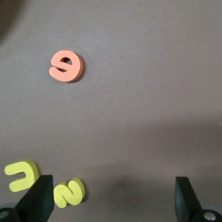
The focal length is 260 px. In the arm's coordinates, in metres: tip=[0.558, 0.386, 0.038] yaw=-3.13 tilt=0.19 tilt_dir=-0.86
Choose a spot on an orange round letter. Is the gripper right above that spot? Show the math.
Orange round letter: at (66, 66)
Going straight down, the gripper lands at: (126, 167)
Gap right in the picture ≈ -0.046 m
Gap up in the picture ≈ 0.084 m
Picture right, in the arm's axes = (cos(yaw), sin(yaw)) = (cos(-3.13), sin(-3.13)) = (-1.000, -0.012)
Picture up, in the arm's axes = (-sin(yaw), cos(yaw)) = (0.012, -1.000)
Move = gap right × picture right + gap up × picture up = -0.046 × (-1.000, -0.012) + 0.084 × (0.012, -1.000) = (0.047, -0.083) m
Target = tip + move = (0.558, 0.386) + (0.047, -0.083) = (0.605, 0.303) m
Length of the move = √(0.047² + (-0.083)²) = 0.095 m
Lined up (within 0.02 m)? 0.095 ≥ 0.02, so no
